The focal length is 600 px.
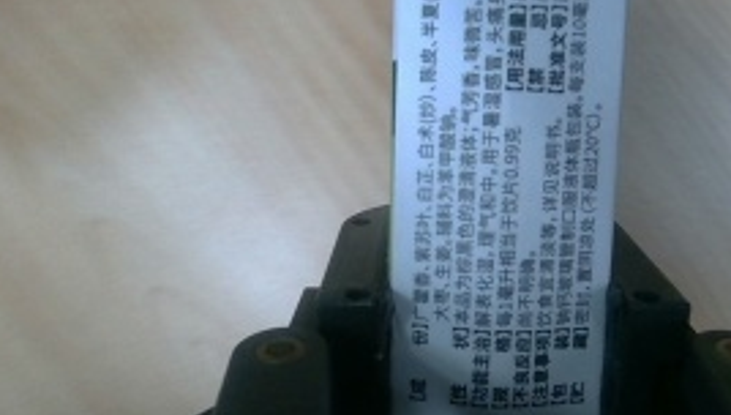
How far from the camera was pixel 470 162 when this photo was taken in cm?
7.7

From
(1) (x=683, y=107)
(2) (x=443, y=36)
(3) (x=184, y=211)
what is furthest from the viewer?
(3) (x=184, y=211)

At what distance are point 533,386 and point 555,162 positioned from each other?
0.030 meters

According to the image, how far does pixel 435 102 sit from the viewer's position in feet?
0.252

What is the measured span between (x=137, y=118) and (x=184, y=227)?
0.123 feet

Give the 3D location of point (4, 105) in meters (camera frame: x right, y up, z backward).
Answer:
(-0.115, 0.033, -0.201)

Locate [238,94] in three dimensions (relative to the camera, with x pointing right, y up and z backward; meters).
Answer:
(-0.039, 0.035, -0.191)

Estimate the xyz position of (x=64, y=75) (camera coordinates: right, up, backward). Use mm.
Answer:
(-95, 42, -197)

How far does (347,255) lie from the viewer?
0.092m

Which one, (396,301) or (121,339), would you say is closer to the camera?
(396,301)

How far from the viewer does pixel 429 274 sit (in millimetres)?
78

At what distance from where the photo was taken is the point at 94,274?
8.00 inches

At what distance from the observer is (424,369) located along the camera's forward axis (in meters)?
0.079

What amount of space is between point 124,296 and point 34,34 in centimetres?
8.8

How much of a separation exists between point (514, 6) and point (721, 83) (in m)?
0.133

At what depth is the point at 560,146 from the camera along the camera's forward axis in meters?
0.075

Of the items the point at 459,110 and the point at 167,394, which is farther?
the point at 167,394

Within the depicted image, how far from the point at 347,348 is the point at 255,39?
0.135m

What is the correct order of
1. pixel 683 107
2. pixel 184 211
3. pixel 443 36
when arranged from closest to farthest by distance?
pixel 443 36
pixel 683 107
pixel 184 211

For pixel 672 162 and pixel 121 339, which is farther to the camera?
pixel 121 339

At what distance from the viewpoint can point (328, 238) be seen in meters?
0.192

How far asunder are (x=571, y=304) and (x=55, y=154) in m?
0.180

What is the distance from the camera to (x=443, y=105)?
77 millimetres
